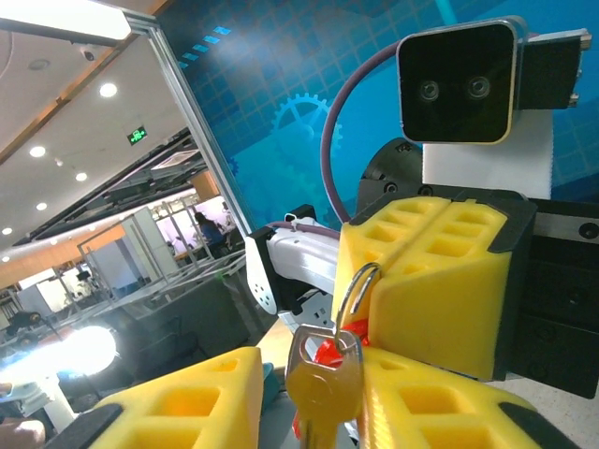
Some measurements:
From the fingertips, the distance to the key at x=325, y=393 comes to 0.010 metres.
